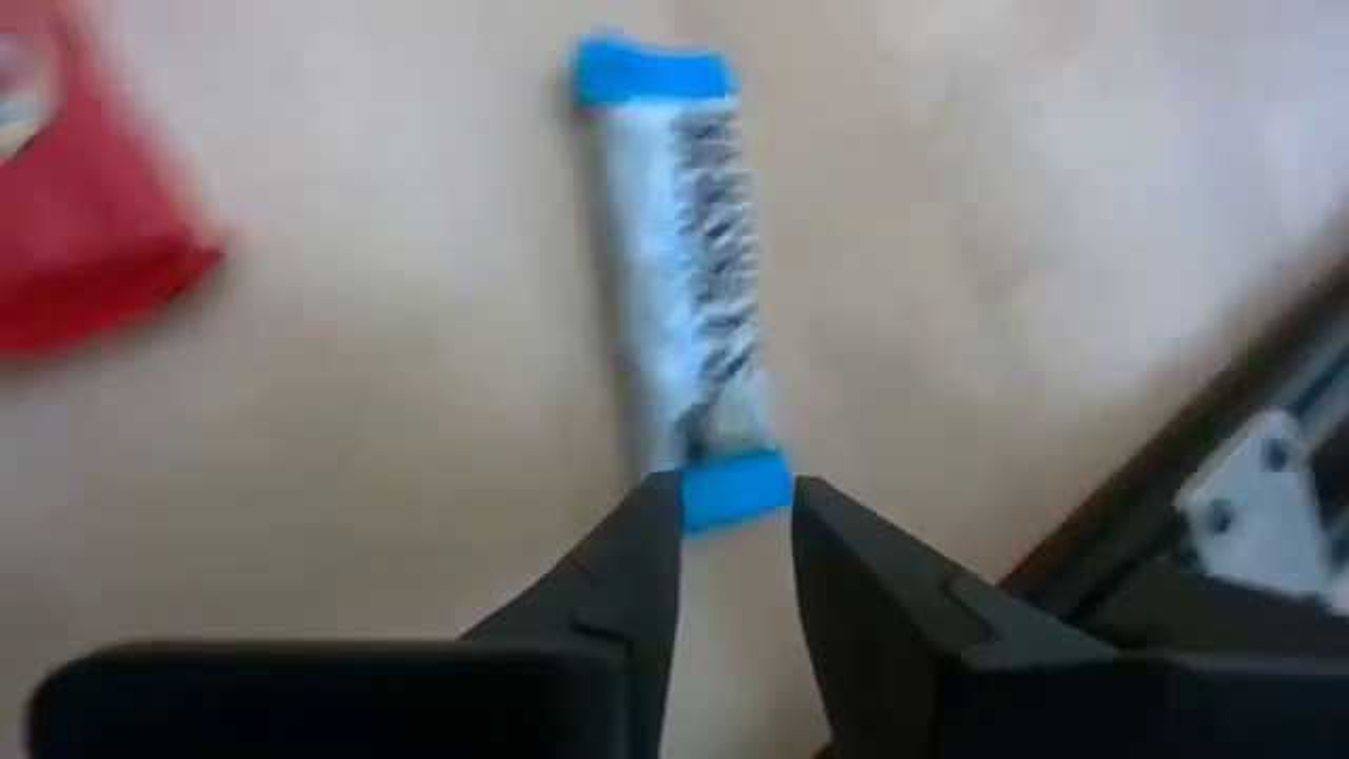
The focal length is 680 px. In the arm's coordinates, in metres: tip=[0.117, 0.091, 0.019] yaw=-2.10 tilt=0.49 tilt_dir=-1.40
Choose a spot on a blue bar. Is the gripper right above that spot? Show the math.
Blue bar: pixel (686, 296)
Going straight down, the gripper lands at: (689, 473)
Error right in the image ~ 0.000 m
Error up in the image ~ 0.034 m
Image right, in the arm's axes = (cos(yaw), sin(yaw)) = (cos(-2.10), sin(-2.10)) = (-0.505, -0.863)
Image up, in the arm's axes = (-sin(yaw), cos(yaw)) = (0.863, -0.505)
Move = error right * image right + error up * image up = 0.000 * (-0.505, -0.863) + 0.034 * (0.863, -0.505) = (0.029, -0.017) m
Goal = tip + move = (0.117, 0.091) + (0.029, -0.017) = (0.146, 0.074) m
Length of the move = sqrt(0.029**2 + (-0.017)**2) = 0.034 m
Lined up (within 0.02 m)? 0.034 >= 0.02, so no
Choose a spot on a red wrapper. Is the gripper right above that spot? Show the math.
Red wrapper: pixel (76, 201)
Going straight down, the gripper lands at: (689, 473)
Error right in the image ~ -0.092 m
Error up in the image ~ 0.044 m
Image right, in the arm's axes = (cos(yaw), sin(yaw)) = (cos(-2.10), sin(-2.10)) = (-0.505, -0.863)
Image up, in the arm's axes = (-sin(yaw), cos(yaw)) = (0.863, -0.505)
Move = error right * image right + error up * image up = -0.092 * (-0.505, -0.863) + 0.044 * (0.863, -0.505) = (0.084, 0.057) m
Goal = tip + move = (0.117, 0.091) + (0.084, 0.057) = (0.201, 0.148) m
Length of the move = sqrt(0.084**2 + 0.057**2) = 0.102 m
Lined up (within 0.02 m)? 0.102 >= 0.02, so no
